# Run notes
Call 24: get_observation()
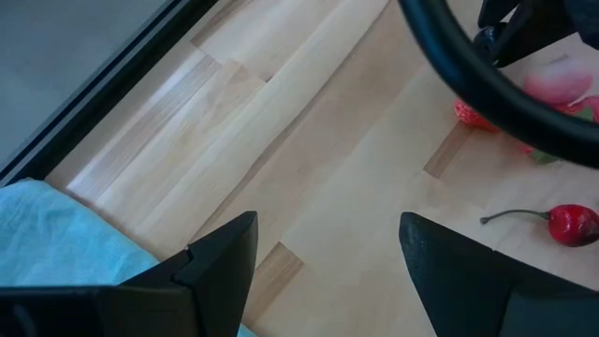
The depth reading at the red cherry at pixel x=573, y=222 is 16 centimeters.
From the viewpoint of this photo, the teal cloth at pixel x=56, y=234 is 22 centimeters away.
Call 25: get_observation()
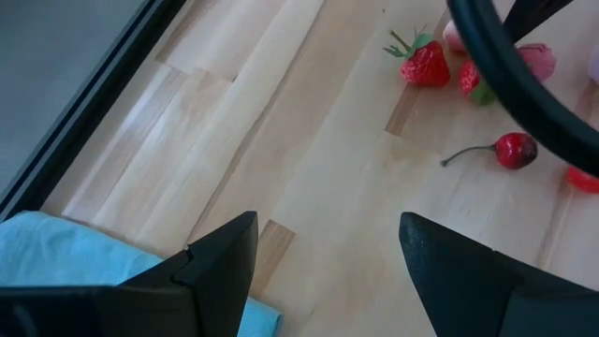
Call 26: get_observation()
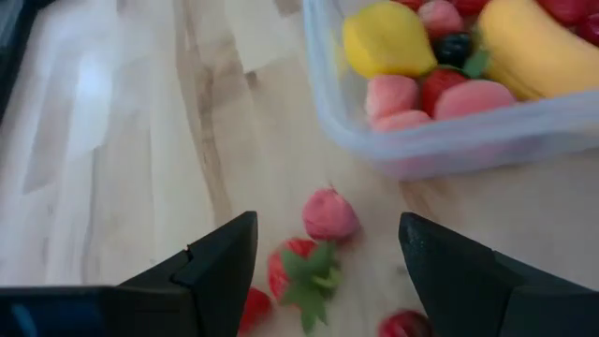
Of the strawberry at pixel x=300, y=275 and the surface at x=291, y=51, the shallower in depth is the strawberry at pixel x=300, y=275.
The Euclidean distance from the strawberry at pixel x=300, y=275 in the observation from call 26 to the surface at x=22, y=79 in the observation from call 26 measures 44 centimeters.
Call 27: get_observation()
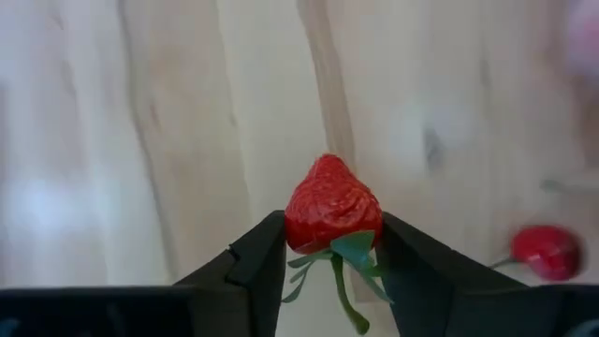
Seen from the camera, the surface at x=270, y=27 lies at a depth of 15 centimeters.
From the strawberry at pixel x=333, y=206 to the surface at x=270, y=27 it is 10 centimeters.
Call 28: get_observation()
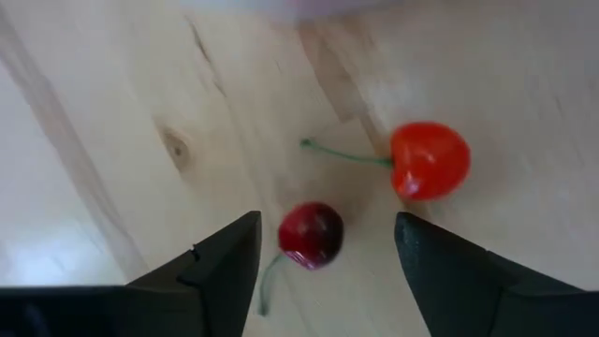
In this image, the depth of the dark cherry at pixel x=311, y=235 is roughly 10 centimeters.
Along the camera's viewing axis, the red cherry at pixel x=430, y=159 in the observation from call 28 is 9 centimeters out.
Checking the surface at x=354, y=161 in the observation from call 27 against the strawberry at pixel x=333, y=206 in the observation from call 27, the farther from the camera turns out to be the surface at x=354, y=161 in the observation from call 27.
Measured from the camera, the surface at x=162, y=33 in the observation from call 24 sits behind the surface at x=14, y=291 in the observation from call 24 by 22 centimeters.
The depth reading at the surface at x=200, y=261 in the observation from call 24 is 7 centimeters.
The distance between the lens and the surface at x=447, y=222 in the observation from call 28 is 11 centimeters.
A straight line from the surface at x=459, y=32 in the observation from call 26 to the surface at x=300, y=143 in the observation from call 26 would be 11 centimeters long.
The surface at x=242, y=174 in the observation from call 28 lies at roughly 12 centimeters from the camera.
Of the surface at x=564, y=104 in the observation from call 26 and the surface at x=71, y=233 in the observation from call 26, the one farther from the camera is the surface at x=71, y=233 in the observation from call 26.
